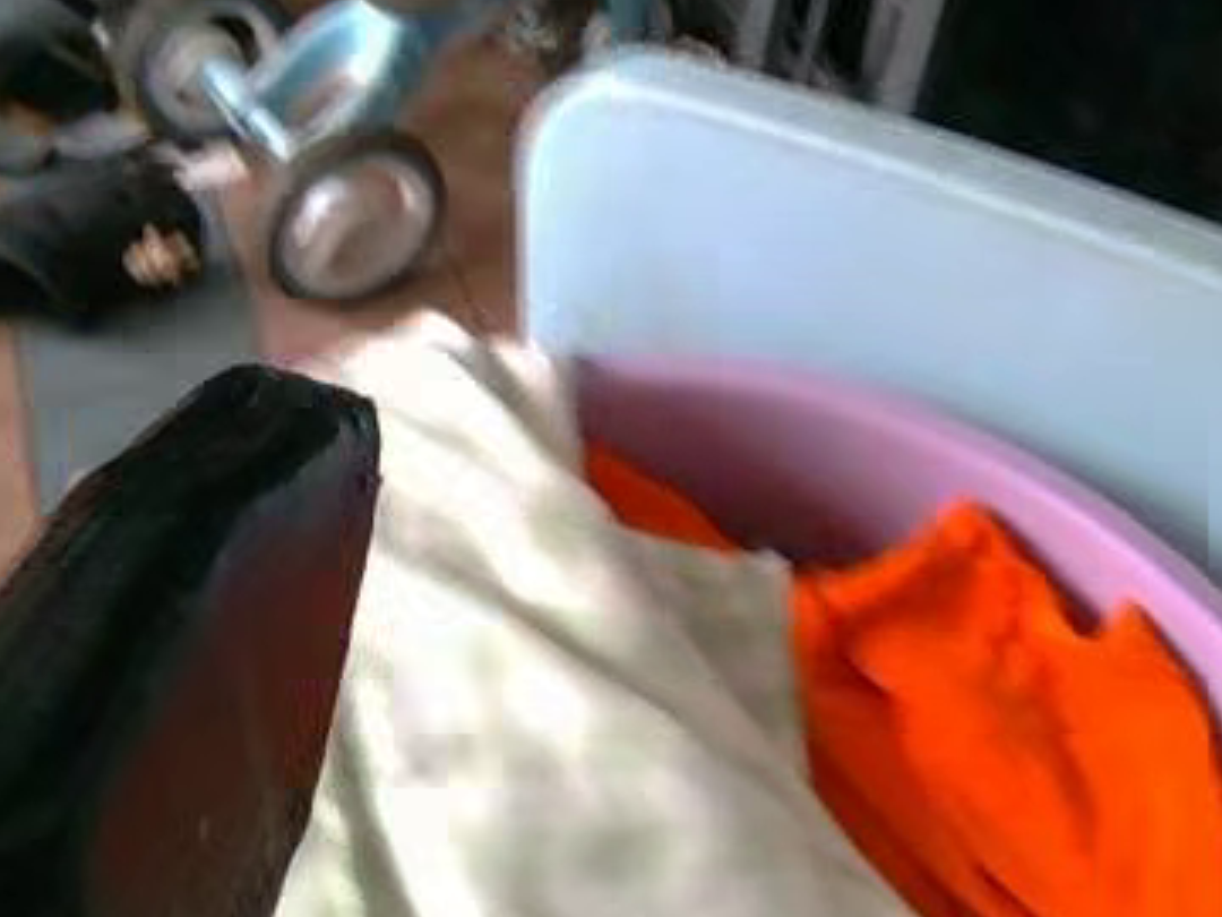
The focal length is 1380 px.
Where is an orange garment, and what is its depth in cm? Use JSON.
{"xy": [1026, 728], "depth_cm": 33.2}
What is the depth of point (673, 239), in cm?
41.1
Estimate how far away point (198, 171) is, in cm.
132.1
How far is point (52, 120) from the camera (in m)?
1.31
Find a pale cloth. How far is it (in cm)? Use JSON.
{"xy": [554, 901], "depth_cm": 26.7}
